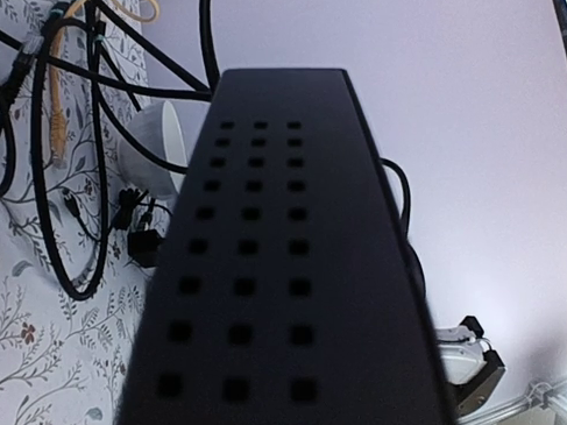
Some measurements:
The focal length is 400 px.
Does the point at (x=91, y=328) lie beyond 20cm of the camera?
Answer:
yes
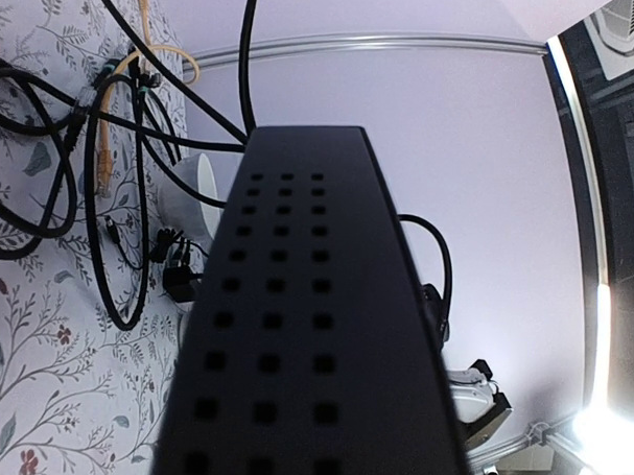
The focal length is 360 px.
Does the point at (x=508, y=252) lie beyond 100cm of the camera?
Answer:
no
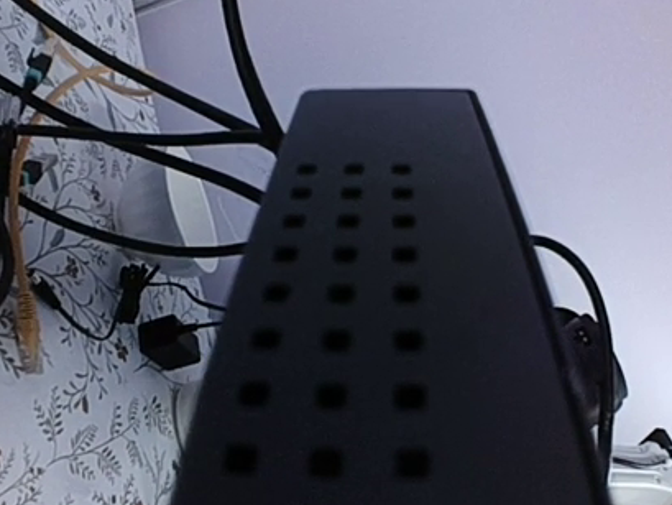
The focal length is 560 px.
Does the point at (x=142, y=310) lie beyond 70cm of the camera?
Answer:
no
